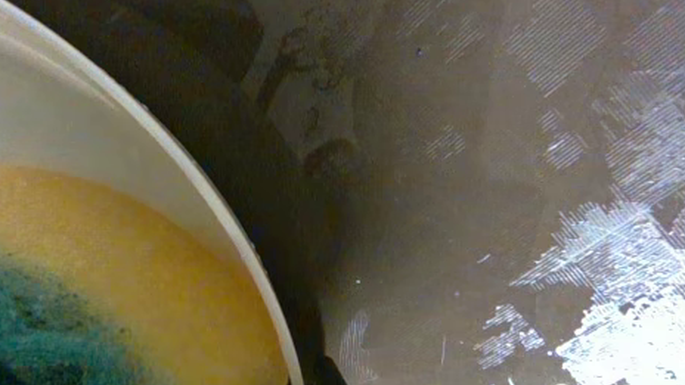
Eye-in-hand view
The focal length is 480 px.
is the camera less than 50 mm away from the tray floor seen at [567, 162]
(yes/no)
no
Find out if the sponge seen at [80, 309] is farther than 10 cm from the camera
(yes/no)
no
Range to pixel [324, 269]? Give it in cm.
Approximately 9.5 cm.
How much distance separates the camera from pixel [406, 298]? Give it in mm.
Roughly 95 mm from the viewpoint.
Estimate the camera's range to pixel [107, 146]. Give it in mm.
87 mm or so.
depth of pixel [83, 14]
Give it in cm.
Close to 8.7 cm.
